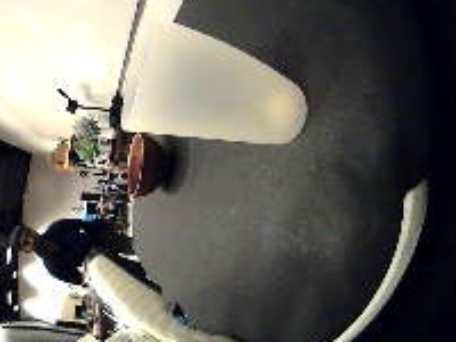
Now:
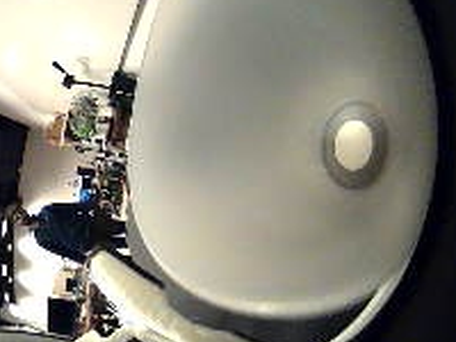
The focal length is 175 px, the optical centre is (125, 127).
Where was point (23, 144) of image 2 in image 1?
[27, 171]
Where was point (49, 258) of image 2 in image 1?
[56, 286]
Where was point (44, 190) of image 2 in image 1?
[49, 217]
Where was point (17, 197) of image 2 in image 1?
[21, 224]
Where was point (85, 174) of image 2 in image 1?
[90, 199]
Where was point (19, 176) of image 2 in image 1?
[23, 203]
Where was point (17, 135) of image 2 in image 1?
[20, 162]
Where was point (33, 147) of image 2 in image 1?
[36, 173]
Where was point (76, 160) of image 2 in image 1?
[80, 185]
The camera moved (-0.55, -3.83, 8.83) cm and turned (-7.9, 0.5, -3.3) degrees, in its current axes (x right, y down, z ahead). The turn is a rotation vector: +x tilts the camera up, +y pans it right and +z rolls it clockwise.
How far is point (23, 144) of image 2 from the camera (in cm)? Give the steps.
Match in image 1: (27, 171)
Lens distortion: too large to triangulate
Depth ≈ 575.5 cm
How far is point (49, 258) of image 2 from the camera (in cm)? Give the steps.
Match in image 1: (56, 286)
Lens distortion: too large to triangulate
Depth ≈ 464.5 cm
